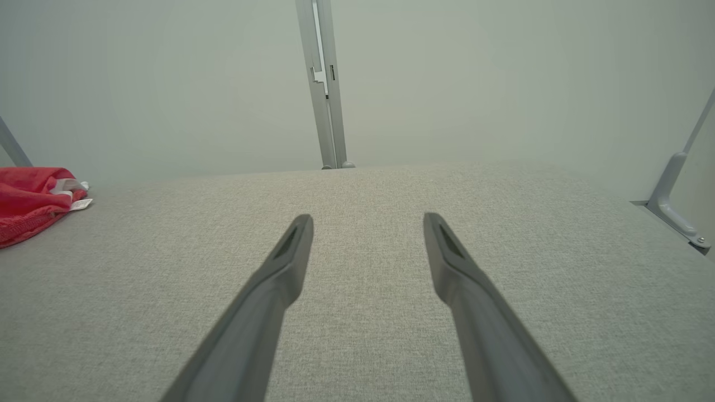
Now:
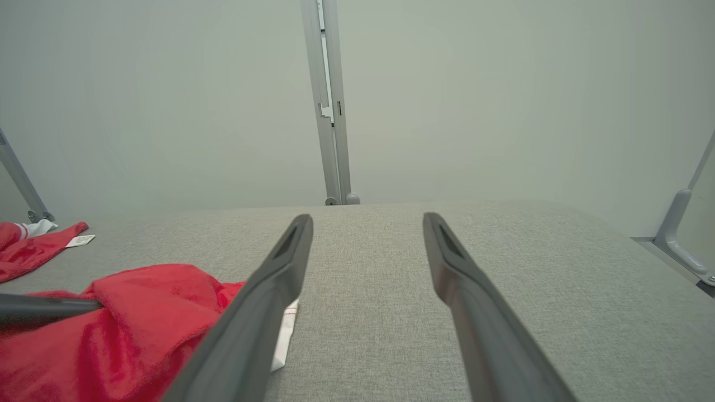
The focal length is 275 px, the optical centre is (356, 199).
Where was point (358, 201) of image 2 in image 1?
[354, 166]
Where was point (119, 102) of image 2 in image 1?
[110, 72]
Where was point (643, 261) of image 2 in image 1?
[626, 211]
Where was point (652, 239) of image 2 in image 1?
[645, 203]
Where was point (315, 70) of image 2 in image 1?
[306, 32]
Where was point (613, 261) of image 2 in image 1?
[597, 211]
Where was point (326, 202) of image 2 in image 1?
[322, 168]
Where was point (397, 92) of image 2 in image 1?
[391, 55]
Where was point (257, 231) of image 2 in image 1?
[252, 192]
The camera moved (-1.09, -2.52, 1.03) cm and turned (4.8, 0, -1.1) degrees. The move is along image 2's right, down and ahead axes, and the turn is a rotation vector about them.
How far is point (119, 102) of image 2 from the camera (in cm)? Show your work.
In image 1: (110, 72)
Lens distortion: too large to triangulate
Depth: about 67.0 cm
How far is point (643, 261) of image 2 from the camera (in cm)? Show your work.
In image 1: (626, 211)
Lens distortion: too large to triangulate
Depth: about 30.4 cm
